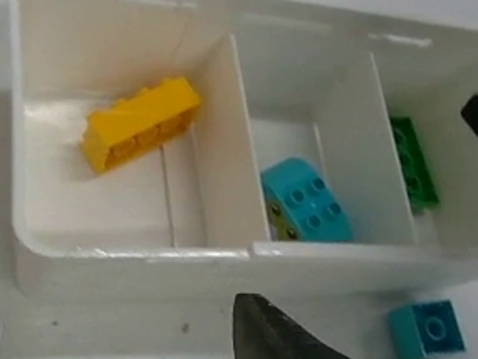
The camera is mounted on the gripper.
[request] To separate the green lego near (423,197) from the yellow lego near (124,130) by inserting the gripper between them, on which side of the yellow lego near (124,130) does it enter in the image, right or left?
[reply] Right.
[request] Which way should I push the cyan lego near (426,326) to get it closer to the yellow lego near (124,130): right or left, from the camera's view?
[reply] Left.
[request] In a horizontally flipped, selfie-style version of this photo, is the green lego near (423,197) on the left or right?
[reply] Left.
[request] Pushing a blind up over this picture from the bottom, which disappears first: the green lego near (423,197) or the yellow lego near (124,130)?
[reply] The green lego.
